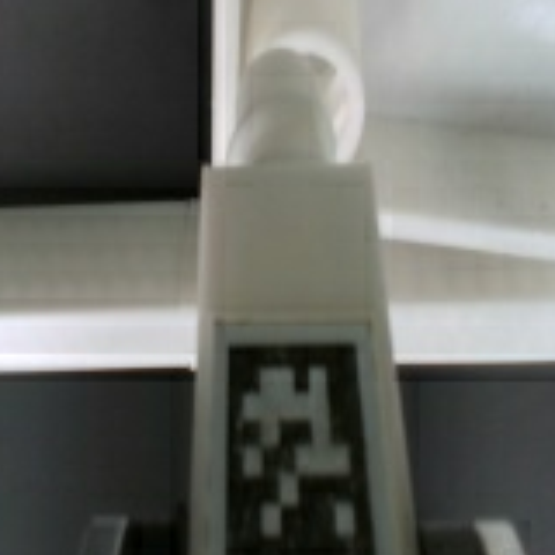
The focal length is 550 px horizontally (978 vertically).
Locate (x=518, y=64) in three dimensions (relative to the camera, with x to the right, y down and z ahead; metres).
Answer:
(0.076, -0.038, 0.176)

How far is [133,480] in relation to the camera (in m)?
0.310

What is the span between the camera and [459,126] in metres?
0.188

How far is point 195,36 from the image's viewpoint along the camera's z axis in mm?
174

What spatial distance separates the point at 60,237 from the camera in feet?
0.656

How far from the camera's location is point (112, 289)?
192 mm

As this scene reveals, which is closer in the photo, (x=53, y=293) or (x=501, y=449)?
(x=53, y=293)

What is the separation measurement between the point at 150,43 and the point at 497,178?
11.7 centimetres

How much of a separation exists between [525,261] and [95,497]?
0.799 ft

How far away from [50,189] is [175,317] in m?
0.058

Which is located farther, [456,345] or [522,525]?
[522,525]

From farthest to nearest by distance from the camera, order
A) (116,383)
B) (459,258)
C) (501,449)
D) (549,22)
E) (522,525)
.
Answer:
1. (522,525)
2. (501,449)
3. (116,383)
4. (459,258)
5. (549,22)

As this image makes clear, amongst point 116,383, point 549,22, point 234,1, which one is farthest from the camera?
point 116,383

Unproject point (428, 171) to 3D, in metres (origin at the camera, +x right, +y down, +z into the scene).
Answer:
(0.049, -0.019, 0.179)

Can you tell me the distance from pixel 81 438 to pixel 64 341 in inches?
4.10

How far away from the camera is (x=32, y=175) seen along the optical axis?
202 mm

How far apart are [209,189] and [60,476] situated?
0.261 metres

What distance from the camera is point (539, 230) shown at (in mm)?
177

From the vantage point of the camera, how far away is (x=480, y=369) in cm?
25.7

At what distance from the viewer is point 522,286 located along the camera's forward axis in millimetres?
189

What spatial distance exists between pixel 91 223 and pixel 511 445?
215mm

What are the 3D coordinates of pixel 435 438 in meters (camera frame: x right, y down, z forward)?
(0.080, 0.046, 0.284)

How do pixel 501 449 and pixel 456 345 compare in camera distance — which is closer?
pixel 456 345
